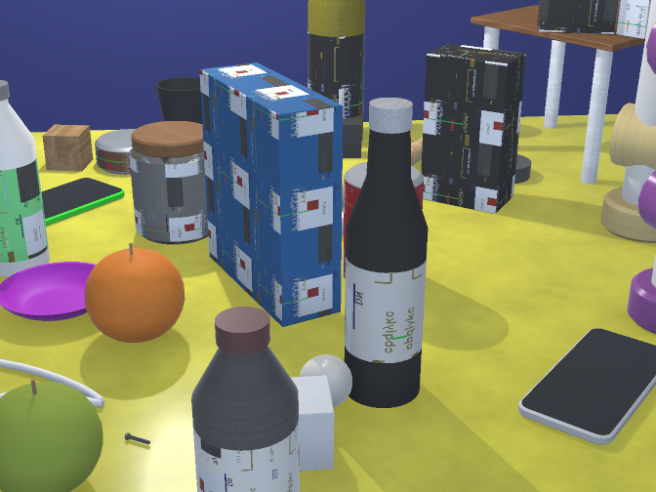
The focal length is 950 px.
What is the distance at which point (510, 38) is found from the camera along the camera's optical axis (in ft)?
4.70

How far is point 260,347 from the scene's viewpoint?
0.51 metres

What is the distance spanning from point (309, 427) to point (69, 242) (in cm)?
46.1

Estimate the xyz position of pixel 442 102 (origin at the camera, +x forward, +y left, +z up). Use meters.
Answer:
(1.056, -0.128, 0.160)

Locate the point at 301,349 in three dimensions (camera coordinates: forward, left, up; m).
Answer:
(0.801, 0.023, -0.088)

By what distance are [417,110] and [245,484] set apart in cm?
101.1

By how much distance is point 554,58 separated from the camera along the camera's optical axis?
4.361 ft

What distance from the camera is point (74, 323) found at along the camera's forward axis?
2.760 ft

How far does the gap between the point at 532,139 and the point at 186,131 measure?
1.809ft

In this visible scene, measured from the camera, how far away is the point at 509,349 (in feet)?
2.63

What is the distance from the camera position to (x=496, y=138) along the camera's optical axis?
103.9 centimetres

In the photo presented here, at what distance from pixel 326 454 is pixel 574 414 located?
0.19m

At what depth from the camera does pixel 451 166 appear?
42.51 inches

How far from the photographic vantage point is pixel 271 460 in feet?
1.72

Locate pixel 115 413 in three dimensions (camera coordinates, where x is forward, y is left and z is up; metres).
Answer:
(0.716, 0.160, -0.126)

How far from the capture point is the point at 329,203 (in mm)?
810

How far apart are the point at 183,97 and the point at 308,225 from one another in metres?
0.50

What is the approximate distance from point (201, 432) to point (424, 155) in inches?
24.82
